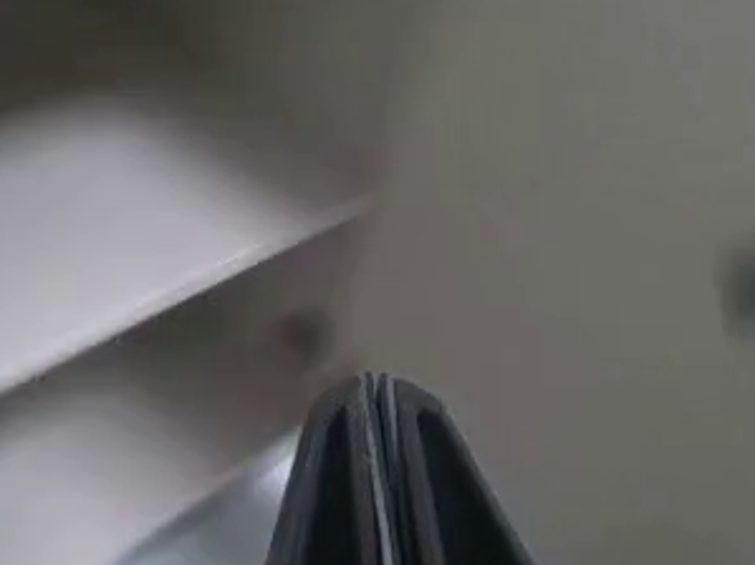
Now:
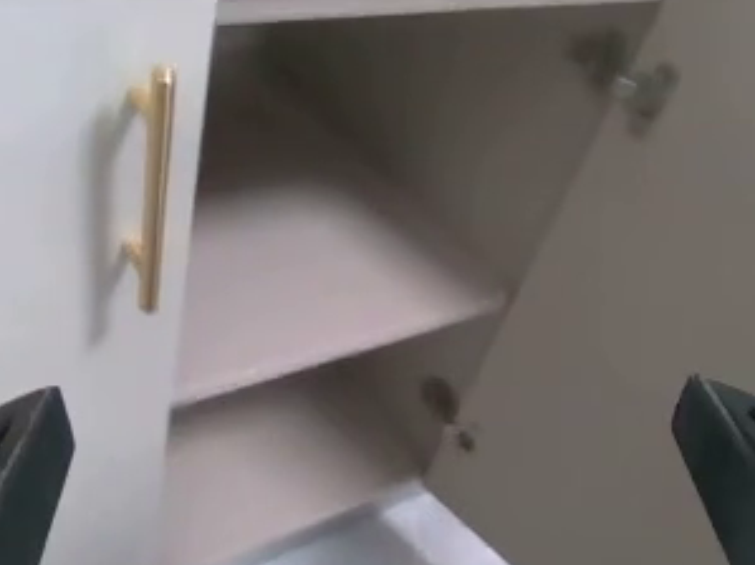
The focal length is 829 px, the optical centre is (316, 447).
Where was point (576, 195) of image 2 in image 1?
[424, 55]
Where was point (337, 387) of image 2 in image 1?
[171, 347]
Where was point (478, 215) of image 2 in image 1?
[307, 105]
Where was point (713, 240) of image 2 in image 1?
[604, 83]
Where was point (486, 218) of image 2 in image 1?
[317, 106]
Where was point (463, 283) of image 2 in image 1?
[304, 191]
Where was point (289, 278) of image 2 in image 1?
[78, 218]
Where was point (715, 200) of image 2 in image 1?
[601, 28]
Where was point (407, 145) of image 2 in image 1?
[205, 30]
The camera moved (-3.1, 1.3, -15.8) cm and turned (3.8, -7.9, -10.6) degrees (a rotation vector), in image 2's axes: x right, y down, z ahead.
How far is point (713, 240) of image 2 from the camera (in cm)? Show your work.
Same point in image 1: (604, 83)
Lens distortion: small
Without the rotation = (604, 83) rotated by (-3.8, 7.9, 10.6) degrees = (791, 197)
Shift in x = 791 - 713 = 78 px
Pixels from centre = 791 - 316 = 475 px
Depth = (focal length * move right - pixels from centre * move ahead) / shift = (829 * (-3.1) - 475 * (-15.8)) / 78 = (-2569.9 - (-7505)) / 78 = 4935.1 / 78 = 63.3 cm
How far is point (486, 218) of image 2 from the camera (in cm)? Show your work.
Same point in image 1: (317, 106)
Lens distortion: small
Without the rotation = (317, 106) rotated by (-3.8, 7.9, 10.6) degrees = (487, 180)
Shift in y = 180 - 218 = -38 px
Pixels from centre = 180 - 447 = -267 px
Depth = (focal length * move down - pixels from centre * move ahead) / shift = (829 * 1.3 - (-267) * (-15.8)) / (-38) = (1077.7 - 4218.6) / (-38) = -3140.9 / (-38) = 82.7 cm
